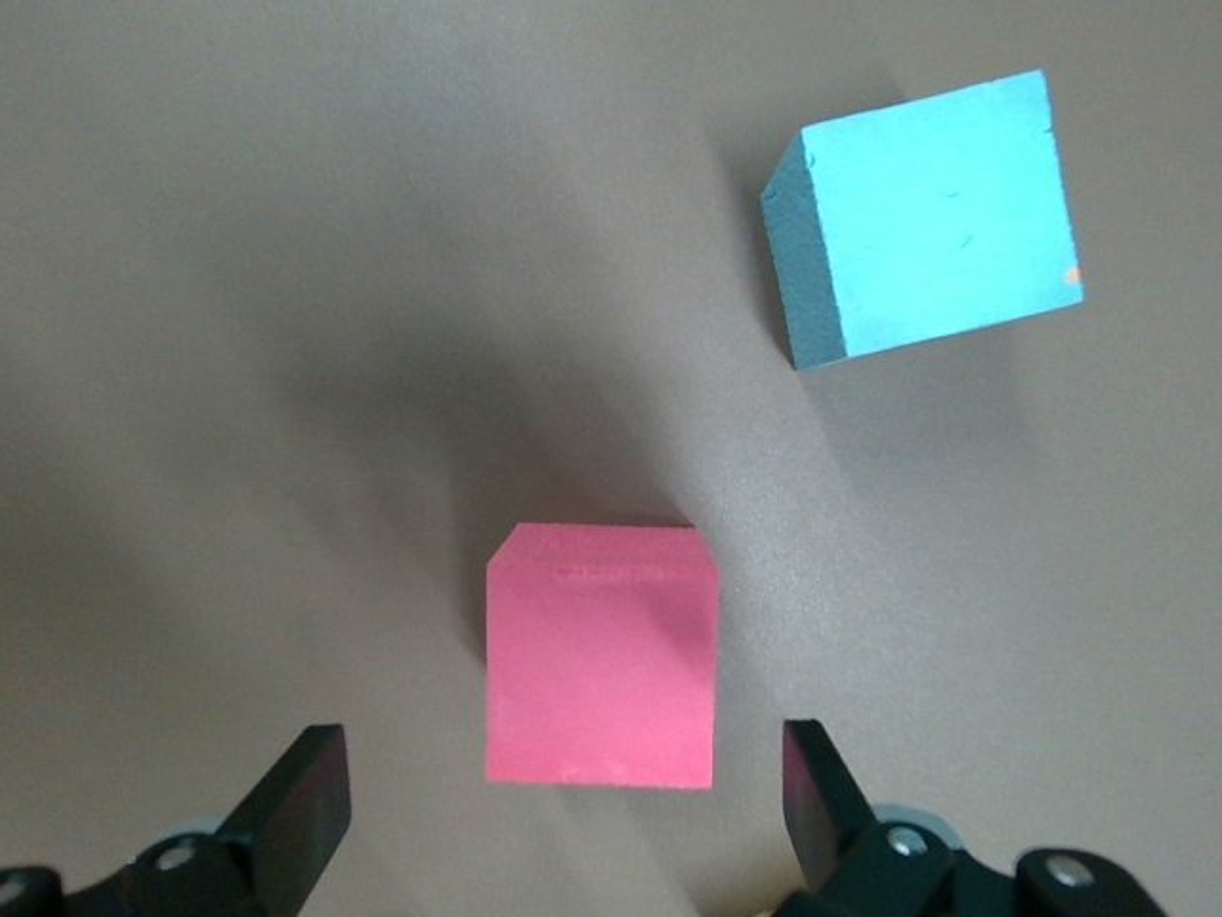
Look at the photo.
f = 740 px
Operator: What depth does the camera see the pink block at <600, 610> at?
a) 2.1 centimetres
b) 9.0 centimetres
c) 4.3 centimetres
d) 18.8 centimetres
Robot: d) 18.8 centimetres
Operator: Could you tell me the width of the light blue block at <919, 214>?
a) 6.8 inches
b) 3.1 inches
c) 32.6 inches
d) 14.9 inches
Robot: b) 3.1 inches
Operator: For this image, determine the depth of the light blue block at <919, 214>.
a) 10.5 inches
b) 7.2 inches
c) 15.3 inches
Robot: b) 7.2 inches
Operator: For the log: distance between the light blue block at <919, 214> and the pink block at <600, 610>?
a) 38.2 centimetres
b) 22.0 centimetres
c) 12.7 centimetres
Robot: c) 12.7 centimetres
